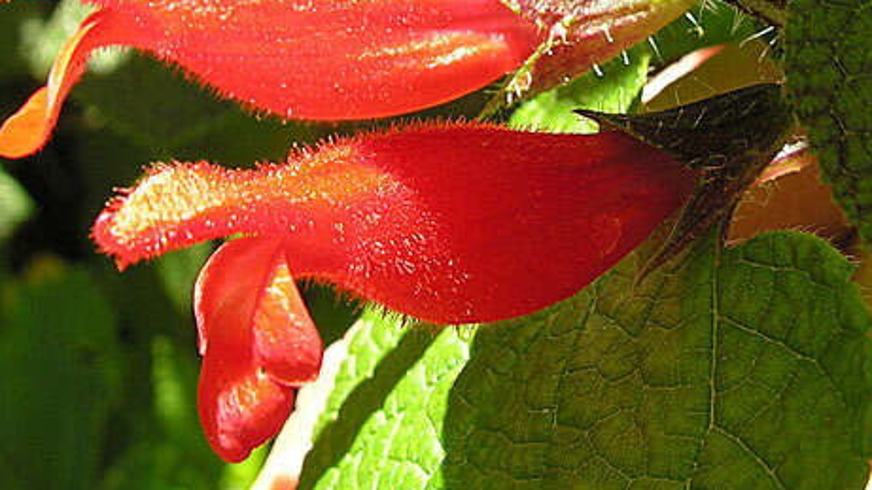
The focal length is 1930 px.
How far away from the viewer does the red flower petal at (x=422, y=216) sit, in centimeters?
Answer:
It's about 12.7 cm away.
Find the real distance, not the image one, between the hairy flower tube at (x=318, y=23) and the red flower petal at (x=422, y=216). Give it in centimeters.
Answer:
Around 1.7 cm, point to point.
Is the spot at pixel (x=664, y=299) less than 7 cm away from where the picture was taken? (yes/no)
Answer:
no
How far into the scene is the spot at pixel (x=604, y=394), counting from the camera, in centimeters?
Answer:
13.4 cm or so.
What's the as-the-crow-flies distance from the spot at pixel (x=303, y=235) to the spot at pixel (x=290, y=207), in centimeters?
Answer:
~0.2 cm
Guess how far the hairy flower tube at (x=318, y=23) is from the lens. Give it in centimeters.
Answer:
Maybe 13.3 cm.
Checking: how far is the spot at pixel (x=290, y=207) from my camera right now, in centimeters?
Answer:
12.6 cm or so.
